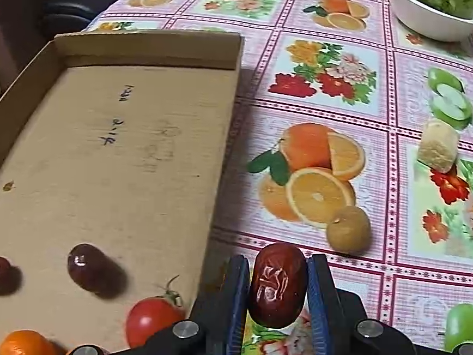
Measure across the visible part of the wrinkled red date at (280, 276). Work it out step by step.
Physical span ≈ 3.1 cm
Edge pixels: (271, 327), (286, 243)
Span in the image = √((286 − 271)² + (327 − 243)²) = 85 px
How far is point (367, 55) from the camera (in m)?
0.320
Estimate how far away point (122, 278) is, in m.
0.176
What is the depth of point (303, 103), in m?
0.277
